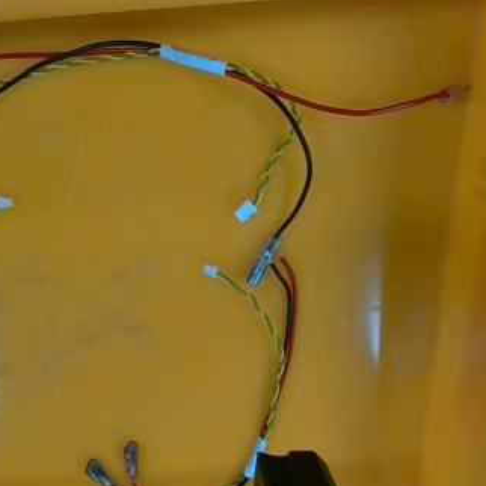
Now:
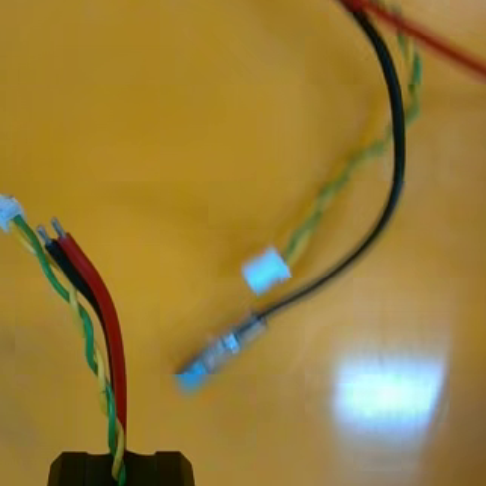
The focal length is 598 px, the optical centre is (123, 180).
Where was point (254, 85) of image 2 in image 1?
[221, 123]
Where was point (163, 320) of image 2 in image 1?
[199, 248]
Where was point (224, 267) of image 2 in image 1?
[225, 215]
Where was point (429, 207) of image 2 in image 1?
[321, 166]
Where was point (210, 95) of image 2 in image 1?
[201, 132]
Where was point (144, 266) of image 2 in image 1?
[184, 221]
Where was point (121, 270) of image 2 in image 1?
[173, 226]
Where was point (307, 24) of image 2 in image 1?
[241, 91]
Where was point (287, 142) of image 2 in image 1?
[243, 147]
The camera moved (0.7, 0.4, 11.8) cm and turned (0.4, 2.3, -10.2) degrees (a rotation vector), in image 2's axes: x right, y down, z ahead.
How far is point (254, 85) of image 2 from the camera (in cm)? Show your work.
Same point in image 1: (221, 123)
Lens distortion: small
With the camera's turn undone = (221, 123) rotated by (-0.4, -2.3, 10.2) degrees = (205, 144)
Parallax in y = 144 - 85 = 59 px
Pixels from centre = 144 - 180 = -36 px
Depth = (focal length * move down - pixels from centre * move ahead) / parallax = (598 * 0.4 - (-36) * 11.8) / 59 = (239.2 - (-424.8)) / 59 = 664 / 59 = 11.3 cm
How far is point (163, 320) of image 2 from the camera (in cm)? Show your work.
Same point in image 1: (199, 248)
Lens distortion: small
With the camera's turn undone = (199, 248) rotated by (-0.4, -2.3, 10.2) degrees = (161, 262)
Parallax in y = 262 - 320 = -58 px
Pixels from centre = 262 - 180 = 82 px
Depth = (focal length * move down - pixels from centre * move ahead) / parallax = (598 * 0.4 - 82 * 11.8) / (-58) = (239.2 - 967.6) / (-58) = -728.4 / (-58) = 12.6 cm
